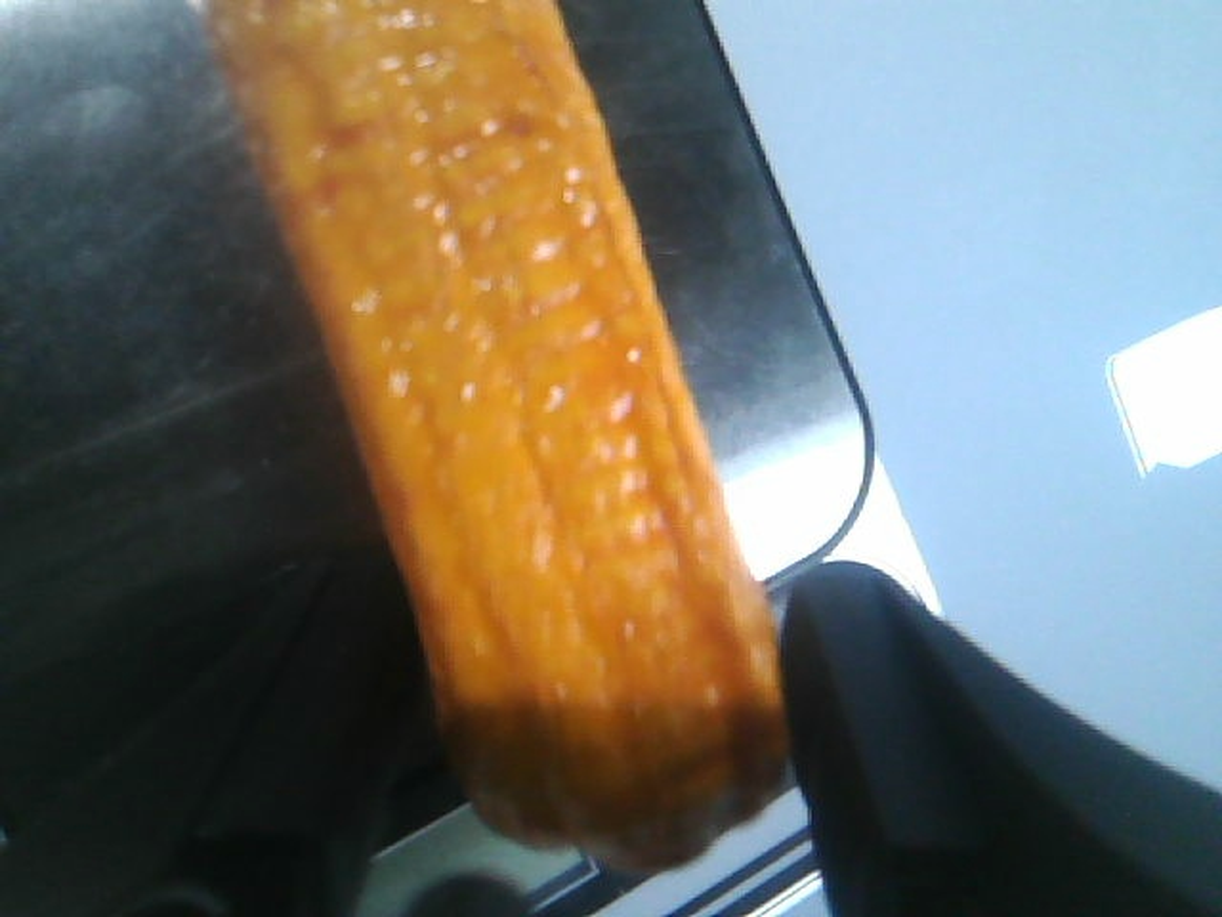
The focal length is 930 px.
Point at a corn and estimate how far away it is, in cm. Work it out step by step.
Position in the image: (430, 144)
Opposite edges: (365, 458), (677, 354)
Size in the image = sqrt((677 - 365)^2 + (458 - 354)^2) = 329 px
Real size: about 3.7 cm
Depth = focal length * real size / size in the image = 930 * 3.7 / 329 = 10.5 cm
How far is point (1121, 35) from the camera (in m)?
0.225
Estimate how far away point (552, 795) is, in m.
0.096
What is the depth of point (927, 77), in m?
0.208
